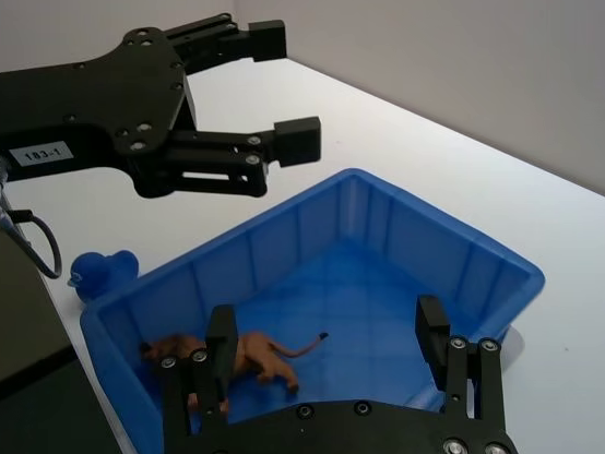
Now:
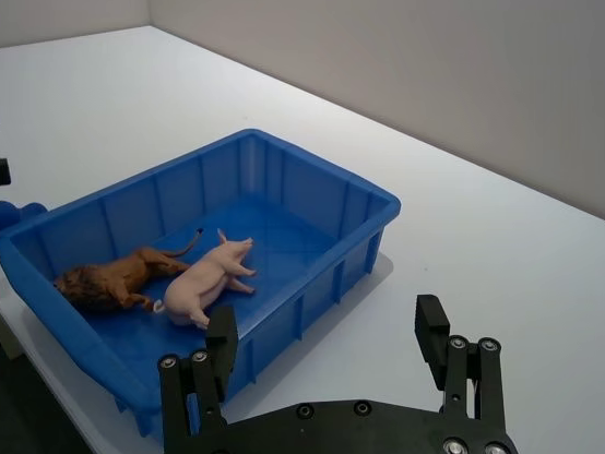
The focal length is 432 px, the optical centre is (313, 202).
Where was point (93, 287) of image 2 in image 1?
hidden
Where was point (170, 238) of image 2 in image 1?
[263, 294]
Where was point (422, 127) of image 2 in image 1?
[544, 153]
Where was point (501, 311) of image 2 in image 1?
out of view
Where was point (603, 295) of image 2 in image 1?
out of view
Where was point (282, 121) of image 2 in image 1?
[379, 146]
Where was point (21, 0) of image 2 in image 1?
[118, 21]
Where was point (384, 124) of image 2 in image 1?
[496, 148]
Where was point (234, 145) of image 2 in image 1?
[334, 189]
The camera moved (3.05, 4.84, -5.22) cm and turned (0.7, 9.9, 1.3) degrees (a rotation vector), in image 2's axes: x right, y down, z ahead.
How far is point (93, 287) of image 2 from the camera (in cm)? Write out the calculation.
Match in image 1: hidden, so can't triangulate
Depth ≈ 30.5 cm
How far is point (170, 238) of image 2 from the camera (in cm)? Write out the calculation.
Match in image 1: (263, 294)
Lens distortion: small
Without the rotation = (263, 294) rotated by (-0.7, -9.9, -1.3) degrees = (187, 305)
Shift in y = 305 - 238 = 67 px
Pixels from centre = 305 - 202 = 103 px
Depth = (focal length × move down - pixels from centre × move ahead) / shift = (432 × 4.84 - 103 × (-5.22)) / 67 = (2090.88 - (-537.66)) / 67 = 2628.54 / 67 = 39.2 cm
